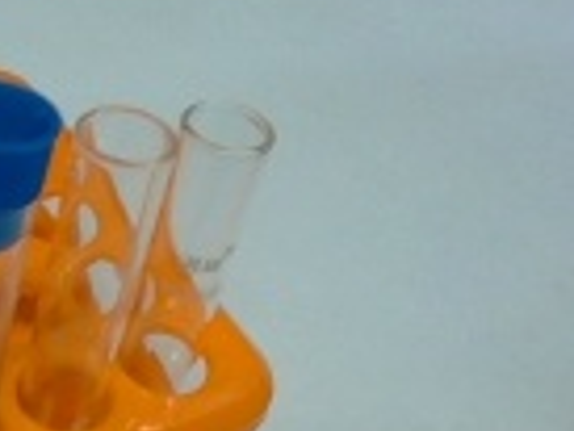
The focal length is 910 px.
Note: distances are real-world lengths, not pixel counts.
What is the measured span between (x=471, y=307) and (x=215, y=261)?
0.159 m

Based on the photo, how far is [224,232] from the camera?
0.153m

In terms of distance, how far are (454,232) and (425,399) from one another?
82mm

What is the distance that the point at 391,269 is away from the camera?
0.991 ft

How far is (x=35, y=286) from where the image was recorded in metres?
0.181

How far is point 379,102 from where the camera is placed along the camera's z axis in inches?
15.04

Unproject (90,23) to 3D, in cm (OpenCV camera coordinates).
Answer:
(-8.0, -7.9, 36.6)

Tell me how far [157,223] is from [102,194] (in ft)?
0.046

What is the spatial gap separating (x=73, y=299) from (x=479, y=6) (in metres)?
0.381

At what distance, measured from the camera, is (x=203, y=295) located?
161 mm

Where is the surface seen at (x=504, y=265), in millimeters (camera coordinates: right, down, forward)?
(68, 17, 322)

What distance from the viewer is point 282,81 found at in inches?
14.73

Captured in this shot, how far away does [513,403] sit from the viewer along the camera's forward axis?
10.73 inches

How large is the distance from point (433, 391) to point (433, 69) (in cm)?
19.0

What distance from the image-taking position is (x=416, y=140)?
369mm

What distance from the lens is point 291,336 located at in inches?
10.38

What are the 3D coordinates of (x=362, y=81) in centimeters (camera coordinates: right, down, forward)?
(2.8, -5.5, 39.2)
